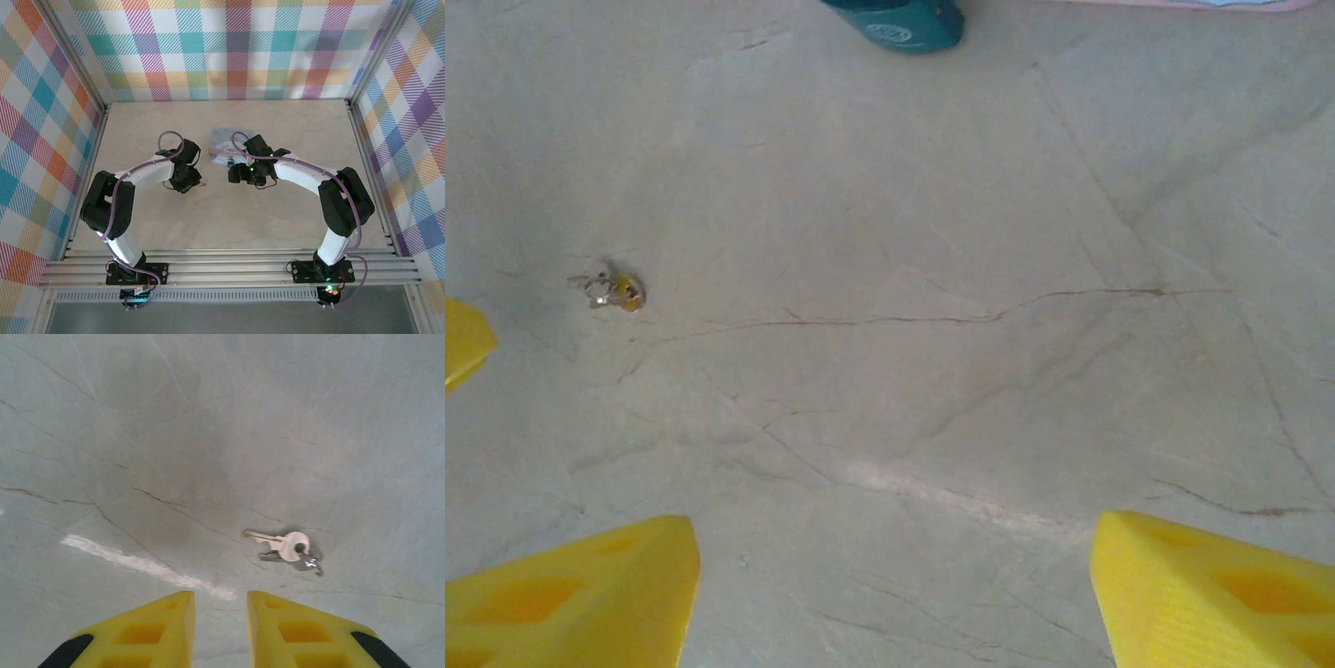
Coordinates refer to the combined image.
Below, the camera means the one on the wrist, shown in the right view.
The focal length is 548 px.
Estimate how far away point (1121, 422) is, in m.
0.13
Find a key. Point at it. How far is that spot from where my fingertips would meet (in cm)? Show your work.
Where the fingertips would meet: pixel (892, 542), depth ≈ 9.3 cm
Key: pixel (613, 288), depth ≈ 19.8 cm
Ahead = object depth - fingertip depth = 19.8 - 9.3 = 10.5 cm
Right of the fingertips ≈ -10.0 cm
Down from the fingertips ≈ -5.2 cm
Total distance = √(ahead² + right² + down²) = √(10.5² + (-10.0)² + (-5.2)²) = 15.4 cm
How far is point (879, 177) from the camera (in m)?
0.14
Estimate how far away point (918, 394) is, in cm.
15.1
